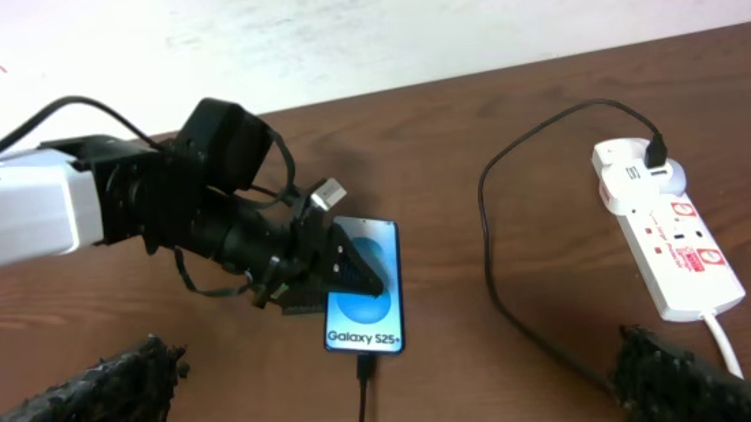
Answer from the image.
**Question:** Would the gripper still be short of the white adapter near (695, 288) after advancing 50 cm in the direction it points?
**Answer:** nope

**Question:** For the white adapter, what's the left/right correction for the gripper?
**Answer:** Best guess: 25.7 cm right.

**Question:** How far must the arm move sideways so the gripper is aligned with the phone?
**Answer:** My estimate is 2.0 cm left.

